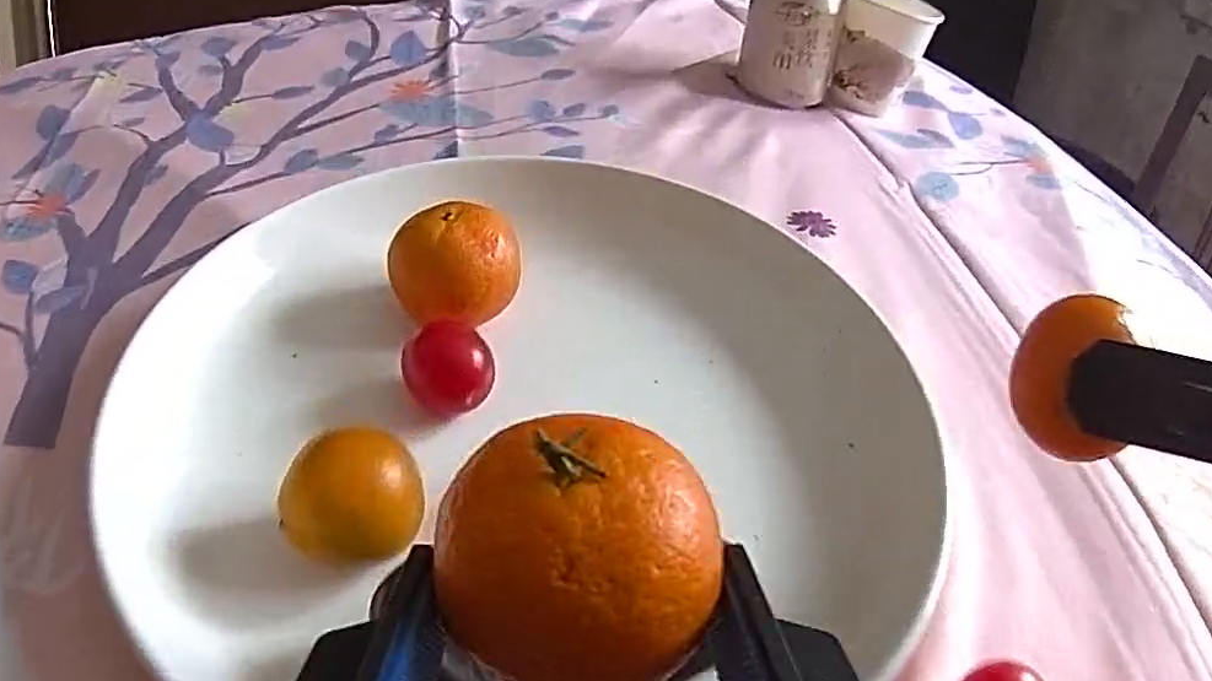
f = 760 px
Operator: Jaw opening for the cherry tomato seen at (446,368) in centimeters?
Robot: 3.0 cm.
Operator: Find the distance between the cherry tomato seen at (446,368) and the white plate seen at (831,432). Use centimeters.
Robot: 12.8 cm.
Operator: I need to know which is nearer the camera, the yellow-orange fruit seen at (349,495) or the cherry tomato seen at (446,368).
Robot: The yellow-orange fruit.
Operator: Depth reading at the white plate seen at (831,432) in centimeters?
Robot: 24.4 cm.
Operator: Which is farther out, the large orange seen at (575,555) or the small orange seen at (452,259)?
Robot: The small orange.
